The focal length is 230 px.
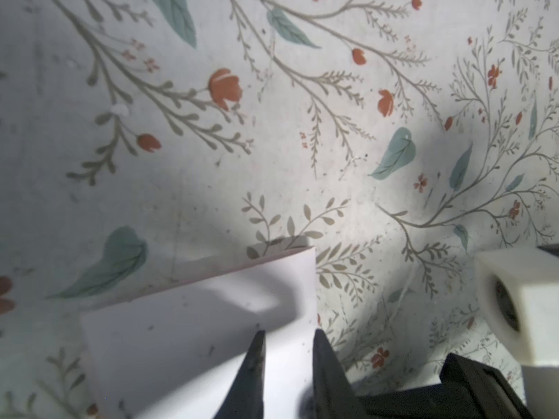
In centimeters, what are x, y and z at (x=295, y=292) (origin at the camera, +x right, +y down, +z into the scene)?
(0.8, 3.5, 10.7)

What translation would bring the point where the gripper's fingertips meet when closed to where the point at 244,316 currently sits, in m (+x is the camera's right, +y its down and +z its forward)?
(-0.018, -0.009, 0.004)

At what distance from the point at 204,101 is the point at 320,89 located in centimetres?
4.7

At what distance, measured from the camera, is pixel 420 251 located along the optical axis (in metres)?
0.14

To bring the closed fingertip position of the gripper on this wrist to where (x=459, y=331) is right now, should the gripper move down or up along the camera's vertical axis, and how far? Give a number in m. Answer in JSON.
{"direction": "down", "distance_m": 0.038}

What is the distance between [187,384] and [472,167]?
0.643 ft

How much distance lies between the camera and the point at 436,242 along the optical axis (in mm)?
148

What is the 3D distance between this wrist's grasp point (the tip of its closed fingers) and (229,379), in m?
0.03

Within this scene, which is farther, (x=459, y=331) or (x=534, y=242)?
(x=534, y=242)

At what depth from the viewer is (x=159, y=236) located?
0.08 m

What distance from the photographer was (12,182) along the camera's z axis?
66 millimetres

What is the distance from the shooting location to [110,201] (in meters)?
0.07

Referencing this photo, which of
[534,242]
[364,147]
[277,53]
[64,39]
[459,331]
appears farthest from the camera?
[534,242]

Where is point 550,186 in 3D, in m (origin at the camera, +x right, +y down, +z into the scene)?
(0.251, -0.020, 0.207)

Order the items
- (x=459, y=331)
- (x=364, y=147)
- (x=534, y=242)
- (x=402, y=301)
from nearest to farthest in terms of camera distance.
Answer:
1. (x=364, y=147)
2. (x=402, y=301)
3. (x=459, y=331)
4. (x=534, y=242)

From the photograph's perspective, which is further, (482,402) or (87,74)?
(482,402)

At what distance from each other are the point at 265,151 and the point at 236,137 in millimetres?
12

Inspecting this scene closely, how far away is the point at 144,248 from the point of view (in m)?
0.08

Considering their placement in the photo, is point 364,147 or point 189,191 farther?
point 364,147

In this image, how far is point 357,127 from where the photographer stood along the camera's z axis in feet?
0.36

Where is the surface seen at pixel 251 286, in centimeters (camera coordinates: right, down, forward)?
(-1.1, 3.0, 9.7)

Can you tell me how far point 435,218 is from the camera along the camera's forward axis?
14.3 centimetres

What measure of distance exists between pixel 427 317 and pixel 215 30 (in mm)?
192

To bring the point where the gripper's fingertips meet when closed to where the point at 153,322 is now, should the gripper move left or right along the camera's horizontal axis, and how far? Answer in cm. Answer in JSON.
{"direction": "left", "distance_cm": 4.7}

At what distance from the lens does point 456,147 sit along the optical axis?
0.14m

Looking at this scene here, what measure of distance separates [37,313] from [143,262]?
0.03 metres
